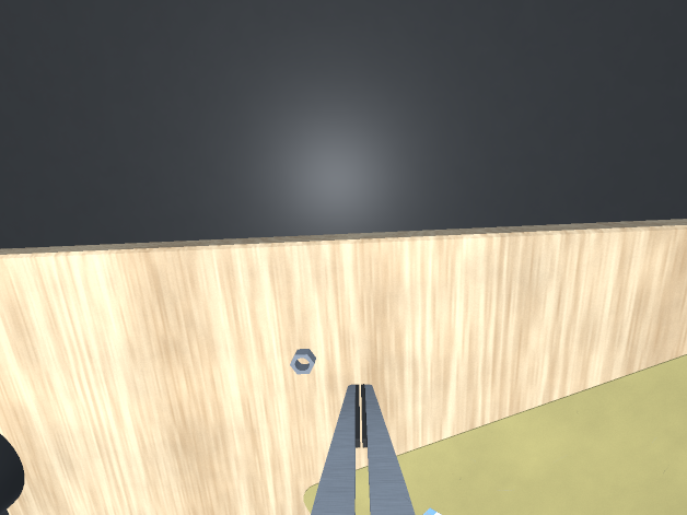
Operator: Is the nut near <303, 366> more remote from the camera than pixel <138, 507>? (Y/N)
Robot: N
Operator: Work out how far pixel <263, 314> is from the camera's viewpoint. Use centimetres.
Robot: around 17.2 centimetres
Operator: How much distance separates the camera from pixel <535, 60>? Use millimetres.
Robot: around 660 millimetres
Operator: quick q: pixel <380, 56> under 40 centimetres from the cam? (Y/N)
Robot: N
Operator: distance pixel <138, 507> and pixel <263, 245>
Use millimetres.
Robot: around 218 millimetres
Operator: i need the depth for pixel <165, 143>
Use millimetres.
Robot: around 764 millimetres
